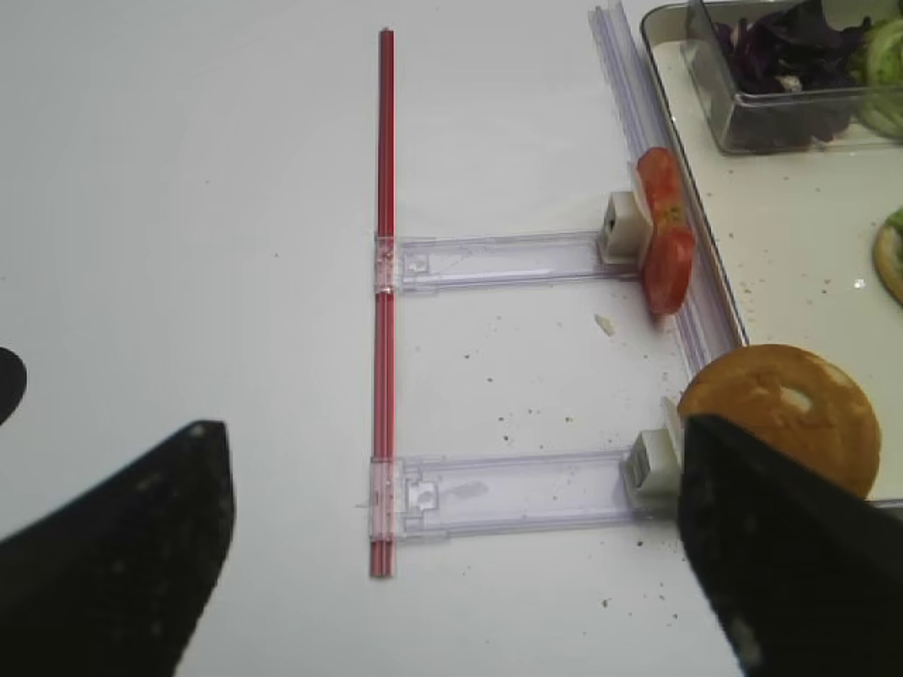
object length the tomato slice at (x=669, y=260): 0.04 meters
the tomato slice at (x=669, y=260) camera depth: 0.35 meters
